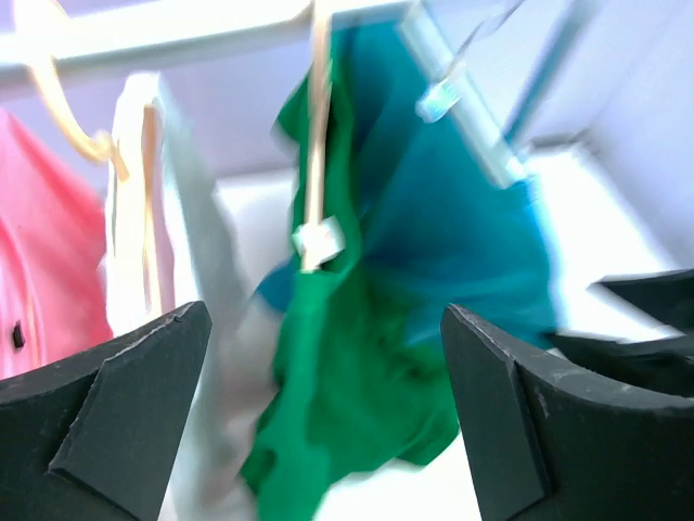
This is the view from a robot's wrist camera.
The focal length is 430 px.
how far left-right is the t-shirt at x=347, y=380 relative to the hand
right by 1.5 centimetres

Is the t-shirt at x=347, y=380 beyond where the jaws end up after a 26 centimetres advance along their pointing direction?
[1] Yes
[2] No
[2]

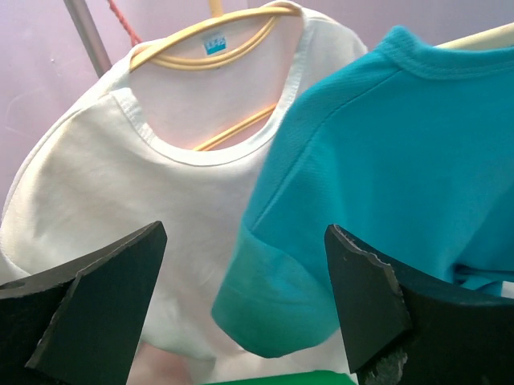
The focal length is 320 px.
how far left-right is the white shirt at x=152, y=168 relative to the hand
[1] right by 7.8 centimetres
[2] left by 7.8 centimetres
[2]

Is the white shirt at x=152, y=168 beyond where the jaws end up after a 13 centimetres advance along their pointing direction?
[1] No
[2] Yes
[1]

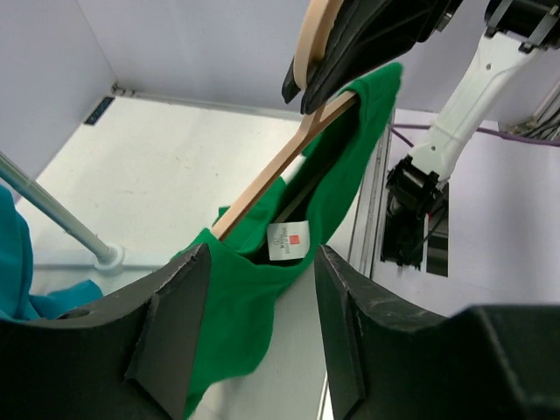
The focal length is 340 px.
how far left-right is the white collar label at x=289, y=241 relative to the hand
right by 1.8 centimetres

Is the white collar label at x=289, y=241 beyond where the jaws end up after a 20 centimetres advance along their pointing direction?
[1] No
[2] Yes
[1]

